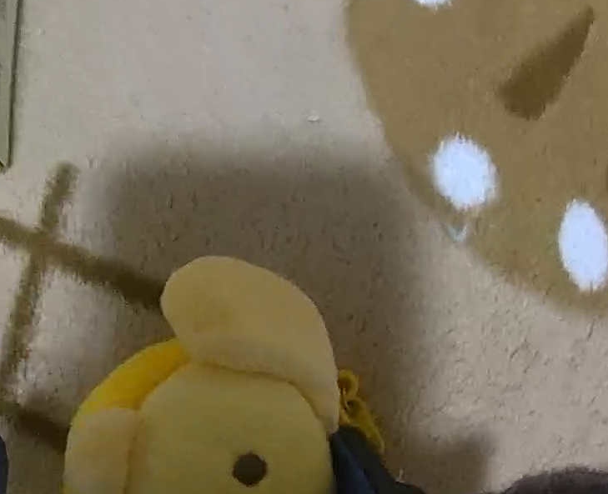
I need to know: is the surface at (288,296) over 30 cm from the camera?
Nope

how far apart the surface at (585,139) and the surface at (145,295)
15.5 cm

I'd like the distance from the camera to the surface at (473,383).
13.7 cm

